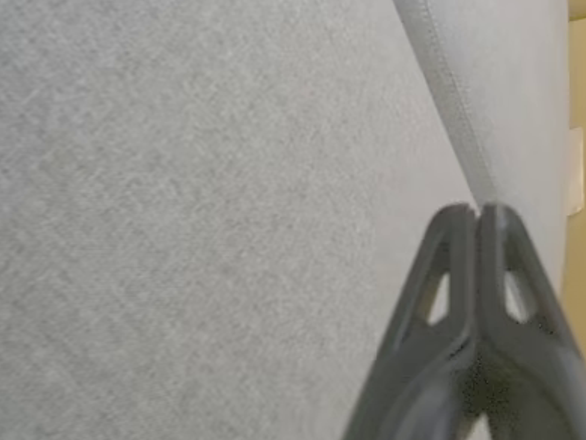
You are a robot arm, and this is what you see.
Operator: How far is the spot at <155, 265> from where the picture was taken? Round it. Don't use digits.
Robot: Twenty-one centimetres.
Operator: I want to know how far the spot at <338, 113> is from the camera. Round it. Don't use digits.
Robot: Thirty-one centimetres.
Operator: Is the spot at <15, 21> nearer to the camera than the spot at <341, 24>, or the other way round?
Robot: The spot at <15, 21>.
